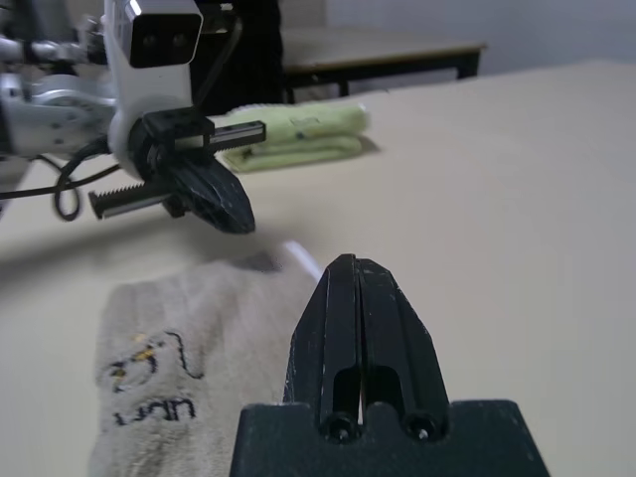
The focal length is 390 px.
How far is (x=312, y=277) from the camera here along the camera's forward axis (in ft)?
0.941

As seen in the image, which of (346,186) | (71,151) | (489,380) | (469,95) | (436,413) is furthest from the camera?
(469,95)

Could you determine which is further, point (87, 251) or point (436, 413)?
point (87, 251)

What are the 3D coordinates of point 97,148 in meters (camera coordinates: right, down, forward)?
(-0.166, -0.070, 0.297)

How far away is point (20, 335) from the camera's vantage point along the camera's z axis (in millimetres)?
263

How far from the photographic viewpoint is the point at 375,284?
108 mm

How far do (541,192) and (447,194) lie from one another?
96 millimetres

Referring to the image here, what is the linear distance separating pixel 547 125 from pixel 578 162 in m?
0.148

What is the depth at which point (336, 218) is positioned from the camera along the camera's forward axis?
0.368 meters

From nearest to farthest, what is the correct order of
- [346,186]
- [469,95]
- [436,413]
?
[436,413], [346,186], [469,95]

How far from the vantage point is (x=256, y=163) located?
1.522ft

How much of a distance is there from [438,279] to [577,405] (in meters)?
0.113

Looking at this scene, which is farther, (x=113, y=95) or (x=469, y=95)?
(x=469, y=95)

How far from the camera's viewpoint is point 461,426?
6.2cm

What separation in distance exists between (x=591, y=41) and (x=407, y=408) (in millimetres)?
1416

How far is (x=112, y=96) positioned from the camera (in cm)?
28.1

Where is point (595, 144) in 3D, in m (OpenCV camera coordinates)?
(0.370, -0.126, 0.511)

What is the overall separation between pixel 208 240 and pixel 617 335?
0.994ft

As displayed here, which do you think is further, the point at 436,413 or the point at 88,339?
the point at 88,339

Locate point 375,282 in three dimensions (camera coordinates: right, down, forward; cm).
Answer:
(1.7, 1.2, 10.9)

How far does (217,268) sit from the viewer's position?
30.0cm

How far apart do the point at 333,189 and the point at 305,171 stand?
0.059m

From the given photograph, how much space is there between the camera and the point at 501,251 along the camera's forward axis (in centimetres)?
31.2
